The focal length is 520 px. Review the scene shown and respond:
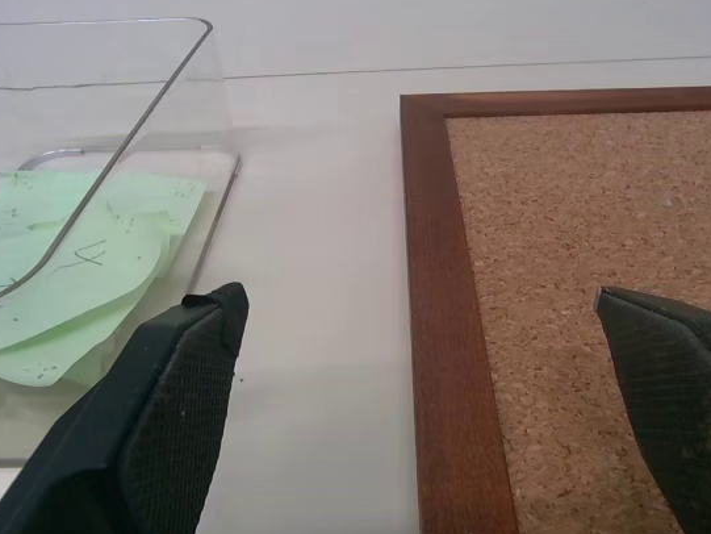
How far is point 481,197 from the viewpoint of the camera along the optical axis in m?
0.175

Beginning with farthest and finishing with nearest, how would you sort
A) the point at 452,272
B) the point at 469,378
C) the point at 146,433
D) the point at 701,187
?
the point at 701,187, the point at 452,272, the point at 469,378, the point at 146,433

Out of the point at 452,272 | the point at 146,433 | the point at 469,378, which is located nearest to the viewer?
the point at 146,433

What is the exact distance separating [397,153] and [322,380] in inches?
4.68

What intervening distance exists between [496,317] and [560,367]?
21mm

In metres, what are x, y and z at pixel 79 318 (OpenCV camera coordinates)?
(-0.072, 0.014, 0.137)

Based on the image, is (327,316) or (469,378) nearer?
(469,378)

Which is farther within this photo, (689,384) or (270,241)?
(270,241)

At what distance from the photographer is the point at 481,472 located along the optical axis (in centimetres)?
10.3

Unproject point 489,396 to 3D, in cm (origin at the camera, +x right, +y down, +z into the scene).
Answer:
(3.0, 2.9, 11.5)

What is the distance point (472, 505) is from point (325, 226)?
110 mm

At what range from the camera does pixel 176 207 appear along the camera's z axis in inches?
7.34

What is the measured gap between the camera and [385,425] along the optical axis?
0.126 m

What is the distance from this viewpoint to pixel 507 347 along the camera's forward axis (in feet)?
0.417

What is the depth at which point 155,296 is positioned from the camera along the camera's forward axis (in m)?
0.162

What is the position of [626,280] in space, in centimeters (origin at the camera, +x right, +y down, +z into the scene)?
(7.6, 0.4, 14.1)

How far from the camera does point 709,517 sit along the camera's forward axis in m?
0.066

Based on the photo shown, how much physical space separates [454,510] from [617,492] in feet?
0.108

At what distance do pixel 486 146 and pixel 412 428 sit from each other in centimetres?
12.1

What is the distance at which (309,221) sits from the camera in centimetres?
18.8

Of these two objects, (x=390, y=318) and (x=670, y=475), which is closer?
(x=670, y=475)

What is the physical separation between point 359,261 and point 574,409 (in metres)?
0.082

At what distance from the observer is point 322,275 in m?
0.166
